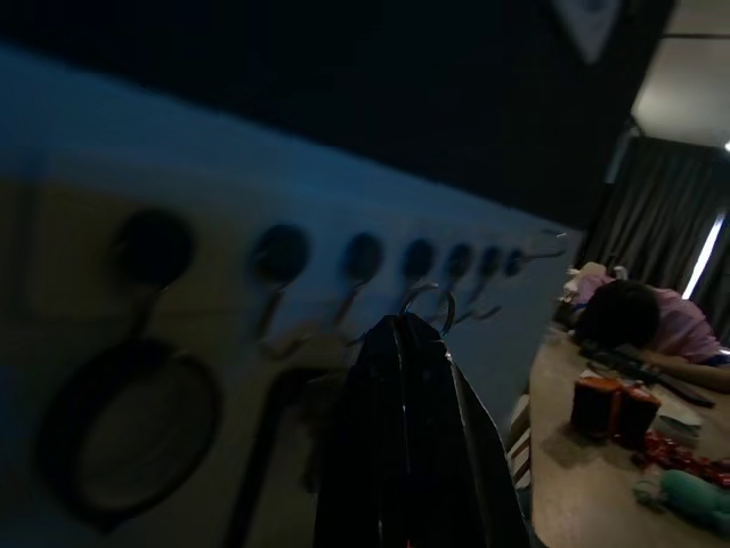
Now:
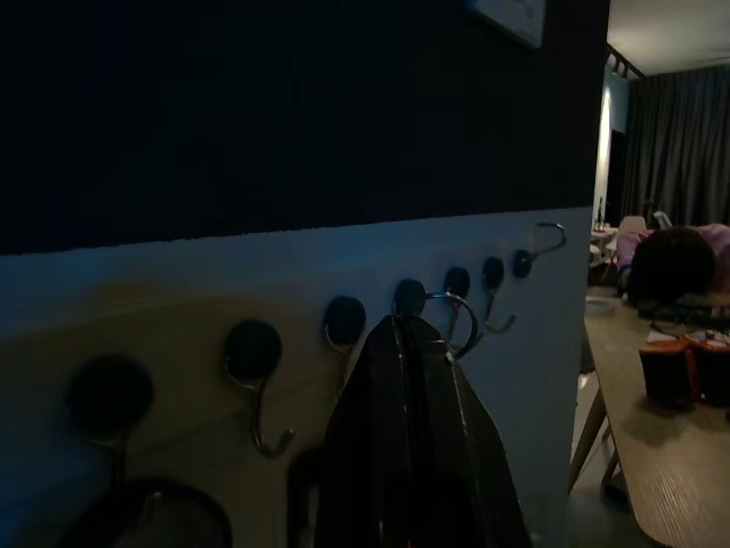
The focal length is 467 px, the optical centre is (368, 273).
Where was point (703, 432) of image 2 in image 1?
[609, 466]
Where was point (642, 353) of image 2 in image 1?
[577, 384]
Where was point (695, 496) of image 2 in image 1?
[588, 518]
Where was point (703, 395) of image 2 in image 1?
[617, 435]
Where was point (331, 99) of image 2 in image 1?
out of view
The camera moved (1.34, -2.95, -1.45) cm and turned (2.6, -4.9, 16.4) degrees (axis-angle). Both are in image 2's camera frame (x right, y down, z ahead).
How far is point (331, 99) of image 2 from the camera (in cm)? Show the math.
In image 1: out of view, so can't triangulate
Depth by eye ≈ 20.4 cm
